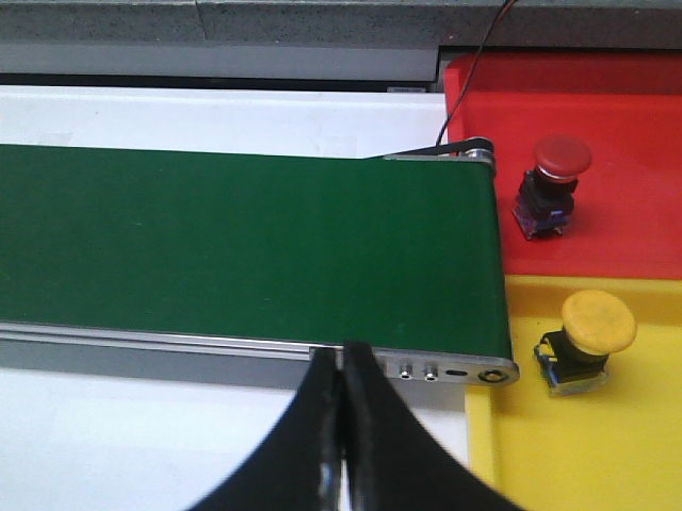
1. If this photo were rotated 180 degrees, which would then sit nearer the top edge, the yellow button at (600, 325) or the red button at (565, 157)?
the yellow button
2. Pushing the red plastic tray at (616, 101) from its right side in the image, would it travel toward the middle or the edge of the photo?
the middle
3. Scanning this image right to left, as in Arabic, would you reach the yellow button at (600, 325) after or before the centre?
before
